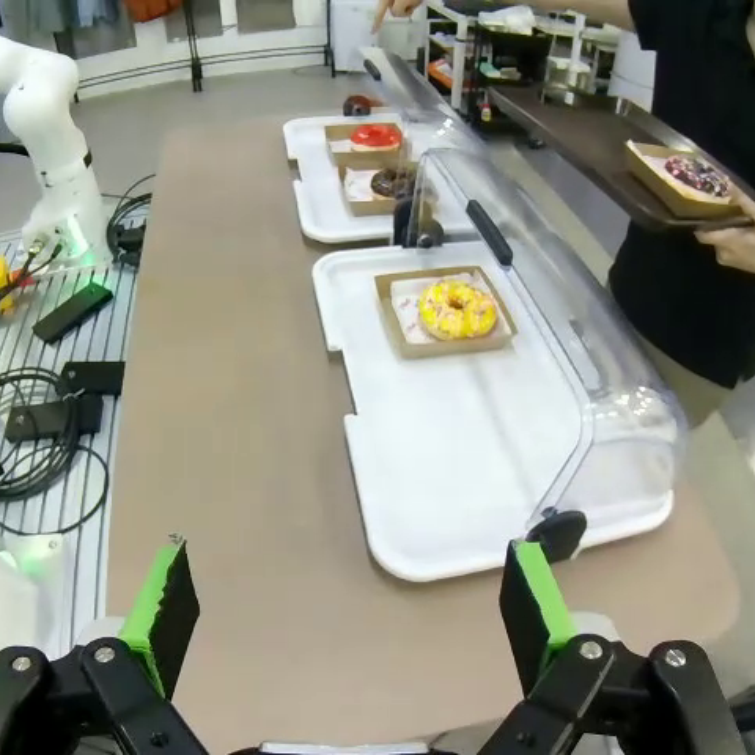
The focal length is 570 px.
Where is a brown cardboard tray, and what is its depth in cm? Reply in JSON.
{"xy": [493, 342], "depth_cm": 63.1}
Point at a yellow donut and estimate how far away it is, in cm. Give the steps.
Position in the image: (455, 310)
Edges: (419, 309), (496, 309)
Span in the image = 496 - 419 = 77 px
True span ≈ 9.3 cm
Depth = focal length × true span / span in the image = 570 × 9.3 / 77 = 68.8 cm
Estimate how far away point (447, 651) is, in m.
0.427
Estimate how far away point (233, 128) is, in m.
1.127
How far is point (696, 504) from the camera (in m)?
0.493
